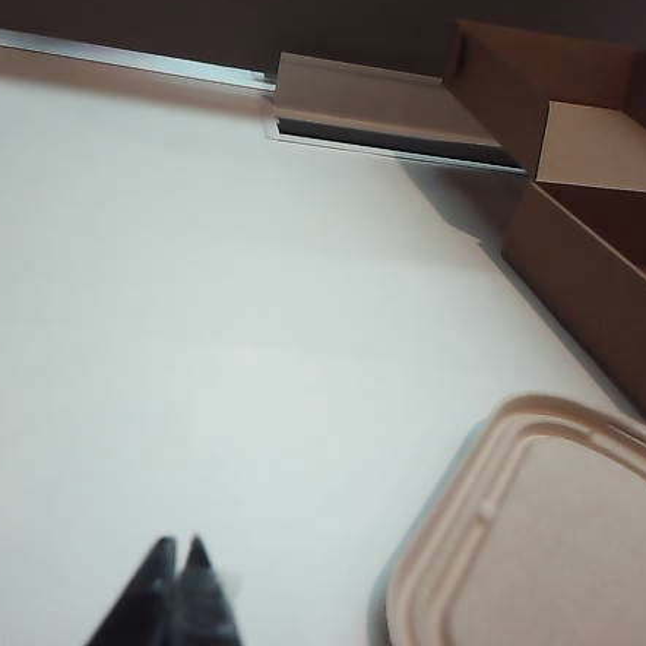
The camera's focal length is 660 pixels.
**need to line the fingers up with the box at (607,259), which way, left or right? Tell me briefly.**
Looks like right.

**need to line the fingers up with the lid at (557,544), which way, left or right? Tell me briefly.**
Looks like right.

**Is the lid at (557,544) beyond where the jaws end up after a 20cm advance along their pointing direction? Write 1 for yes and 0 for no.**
0

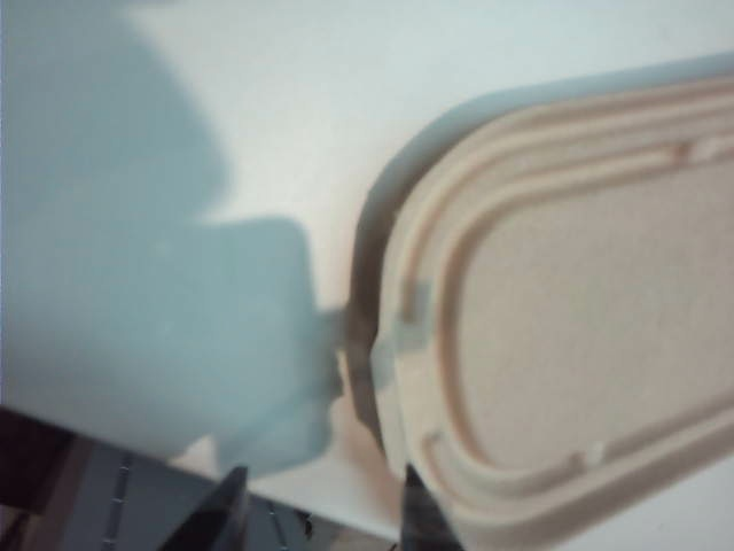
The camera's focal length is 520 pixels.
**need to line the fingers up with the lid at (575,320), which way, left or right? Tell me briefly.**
Looks like right.

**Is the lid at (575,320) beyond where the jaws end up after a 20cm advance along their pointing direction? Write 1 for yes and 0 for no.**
0

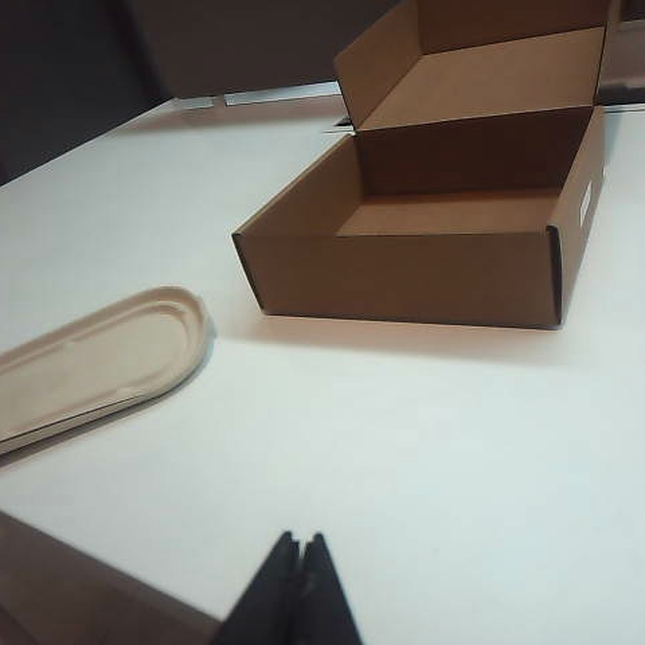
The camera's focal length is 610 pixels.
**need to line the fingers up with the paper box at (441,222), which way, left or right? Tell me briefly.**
Looks like right.

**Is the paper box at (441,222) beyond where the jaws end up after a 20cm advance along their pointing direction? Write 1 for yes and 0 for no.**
1

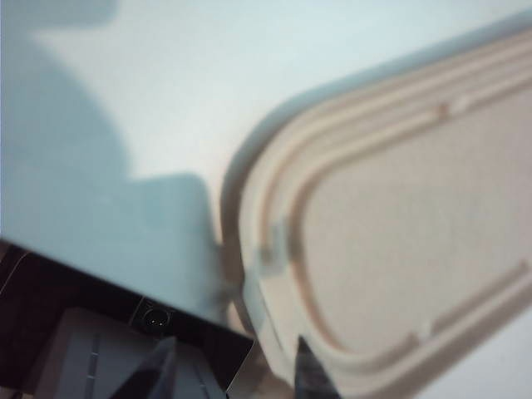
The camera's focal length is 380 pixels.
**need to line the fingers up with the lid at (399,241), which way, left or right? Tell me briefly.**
Looks like right.

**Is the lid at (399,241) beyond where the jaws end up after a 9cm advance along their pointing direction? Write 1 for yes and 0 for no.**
0

